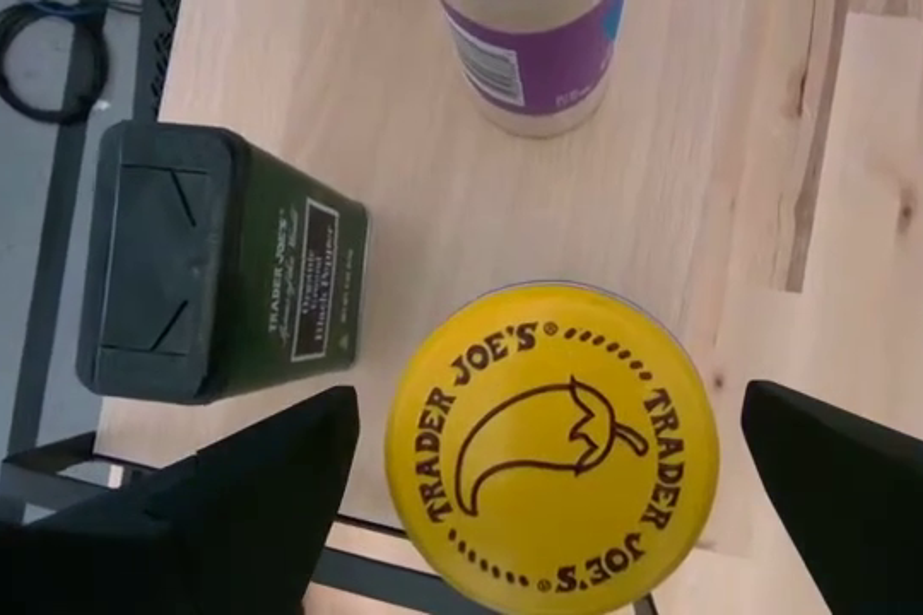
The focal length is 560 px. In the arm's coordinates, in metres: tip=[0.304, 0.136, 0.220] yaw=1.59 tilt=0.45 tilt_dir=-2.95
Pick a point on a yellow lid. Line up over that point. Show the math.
Yellow lid: pixel (551, 434)
Going straight down, the gripper lands at: (560, 409)
Gap right in the picture ~ -0.001 m
Gap up in the picture ~ -0.001 m
Picture right, in the arm's axes = (cos(yaw), sin(yaw)) = (cos(1.59), sin(1.59)) = (-0.019, 1.000)
Picture up, in the arm's axes = (-sin(yaw), cos(yaw)) = (-1.000, -0.019)
Move = gap right * picture right + gap up * picture up = -0.001 * (-0.019, 1.000) + (-0.001) * (-1.000, -0.019) = (0.001, -0.001) m
Goal = tip + move = (0.304, 0.136) + (0.001, -0.001) = (0.305, 0.135) m
Length of the move = sqrt(0.001**2 + (-0.001)**2) = 0.001 m
Already lined up (within 0.02 m)? 0.001 < 0.02, so yes
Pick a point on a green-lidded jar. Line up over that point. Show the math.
Green-lidded jar: pixel (228, 241)
Going straight down, the gripper lands at: (560, 409)
Gap right in the picture ~ -0.067 m
Gap up in the picture ~ 0.034 m
Picture right, in the arm's axes = (cos(yaw), sin(yaw)) = (cos(1.59), sin(1.59)) = (-0.019, 1.000)
Picture up, in the arm's axes = (-sin(yaw), cos(yaw)) = (-1.000, -0.019)
Move = gap right * picture right + gap up * picture up = -0.067 * (-0.019, 1.000) + 0.034 * (-1.000, -0.019) = (-0.033, -0.068) m
Goal = tip + move = (0.304, 0.136) + (-0.033, -0.068) = (0.271, 0.068) m
Length of the move = sqrt((-0.033)**2 + (-0.068)**2) = 0.076 m
Already lined up (within 0.02 m)? 0.076 >= 0.02, so no
